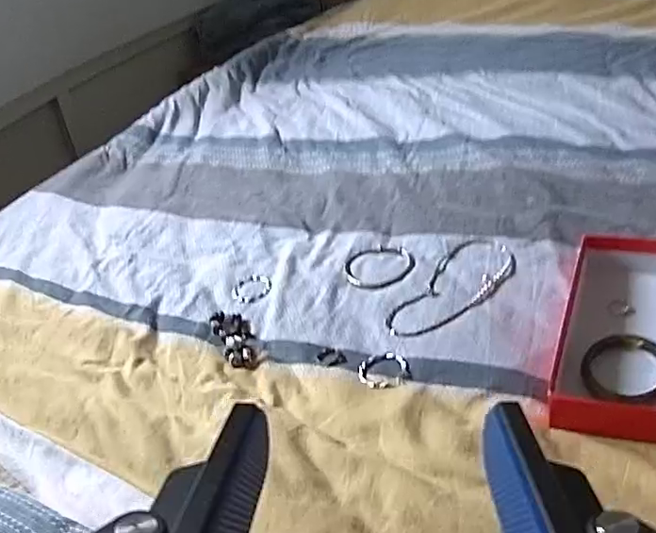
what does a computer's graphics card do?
it handles drawing images and video so they can be shown on the screen.
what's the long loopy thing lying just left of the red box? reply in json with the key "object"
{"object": "necklace"}
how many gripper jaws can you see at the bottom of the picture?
there are two gripper jaws.
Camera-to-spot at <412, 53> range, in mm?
roughly 1301 millimetres
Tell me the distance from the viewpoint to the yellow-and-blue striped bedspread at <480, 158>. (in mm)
roughly 746 millimetres
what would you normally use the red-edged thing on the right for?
it's a box, so it's normally used for storing or carrying small things.
